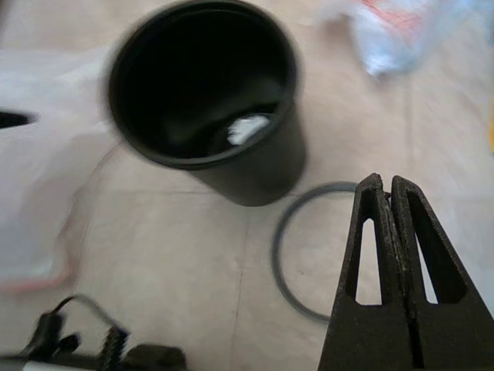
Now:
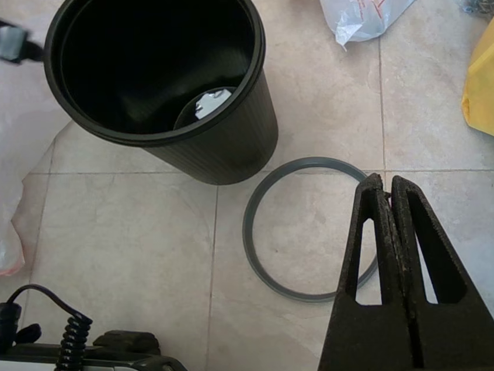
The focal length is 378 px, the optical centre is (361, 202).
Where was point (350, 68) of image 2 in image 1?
[380, 97]
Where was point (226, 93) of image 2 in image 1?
[260, 119]
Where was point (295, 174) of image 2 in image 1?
[322, 198]
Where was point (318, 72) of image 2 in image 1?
[348, 100]
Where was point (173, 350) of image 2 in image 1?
[198, 366]
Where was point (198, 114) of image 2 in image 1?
[233, 139]
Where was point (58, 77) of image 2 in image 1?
[113, 105]
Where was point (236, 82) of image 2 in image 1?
[270, 108]
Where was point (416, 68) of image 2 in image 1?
[443, 98]
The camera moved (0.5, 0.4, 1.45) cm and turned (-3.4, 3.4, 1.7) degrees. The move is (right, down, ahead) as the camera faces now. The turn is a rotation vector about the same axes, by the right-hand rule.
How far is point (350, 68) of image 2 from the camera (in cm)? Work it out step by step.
Match in image 1: (380, 97)
Lens distortion: small
Without the rotation = (380, 97) rotated by (3.4, -3.4, -1.7) degrees = (354, 72)
Shift in x = 354 - 350 = 4 px, too small to triangulate
Depth by eye: about 73.4 cm
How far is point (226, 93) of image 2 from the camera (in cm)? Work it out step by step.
Match in image 1: (260, 119)
Lens distortion: small
Without the rotation = (260, 119) rotated by (3.4, -3.4, -1.7) degrees = (231, 97)
Shift in x = 231 - 226 = 5 px, too small to triangulate
Depth by eye: about 70.3 cm
